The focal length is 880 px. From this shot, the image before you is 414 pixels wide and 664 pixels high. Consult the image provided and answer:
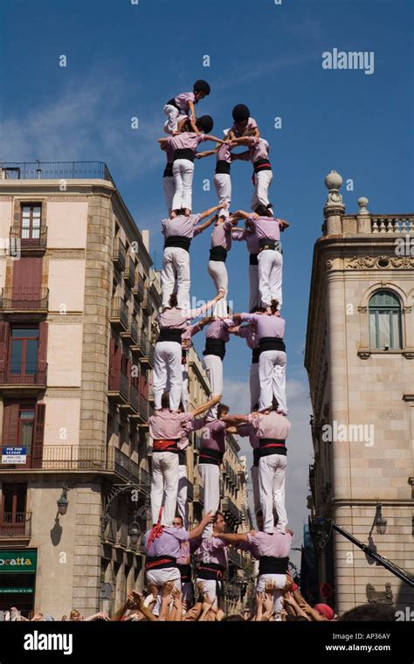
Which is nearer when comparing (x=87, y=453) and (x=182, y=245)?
(x=182, y=245)

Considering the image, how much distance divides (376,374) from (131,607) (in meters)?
23.5

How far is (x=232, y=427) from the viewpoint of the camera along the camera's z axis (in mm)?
17594

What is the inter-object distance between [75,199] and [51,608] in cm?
1671

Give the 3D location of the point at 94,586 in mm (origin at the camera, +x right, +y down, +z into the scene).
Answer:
(-4296, 9745, 33719)

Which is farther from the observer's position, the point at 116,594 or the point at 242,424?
the point at 116,594

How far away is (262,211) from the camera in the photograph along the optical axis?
19.2 metres

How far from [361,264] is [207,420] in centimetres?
1705

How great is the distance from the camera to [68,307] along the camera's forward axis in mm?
36562

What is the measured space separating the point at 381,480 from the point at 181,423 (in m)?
15.8

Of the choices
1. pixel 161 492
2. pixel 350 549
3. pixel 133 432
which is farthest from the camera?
pixel 133 432

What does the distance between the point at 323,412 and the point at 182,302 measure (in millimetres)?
22769

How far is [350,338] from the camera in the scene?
32750mm

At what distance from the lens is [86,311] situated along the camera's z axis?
3653 centimetres

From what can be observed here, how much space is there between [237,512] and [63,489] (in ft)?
103

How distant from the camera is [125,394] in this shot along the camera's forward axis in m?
40.0

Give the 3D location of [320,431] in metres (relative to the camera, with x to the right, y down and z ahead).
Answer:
(5.49, 4.81, 42.75)

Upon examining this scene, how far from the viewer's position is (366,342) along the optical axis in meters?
32.6

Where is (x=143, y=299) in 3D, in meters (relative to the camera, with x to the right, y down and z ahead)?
(-3.35, -1.73, 46.62)

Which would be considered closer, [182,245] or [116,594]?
[182,245]

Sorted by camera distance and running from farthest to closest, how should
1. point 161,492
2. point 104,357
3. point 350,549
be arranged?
point 104,357 > point 350,549 > point 161,492

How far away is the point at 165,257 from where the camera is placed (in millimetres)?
18484

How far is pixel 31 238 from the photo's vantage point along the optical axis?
123 feet
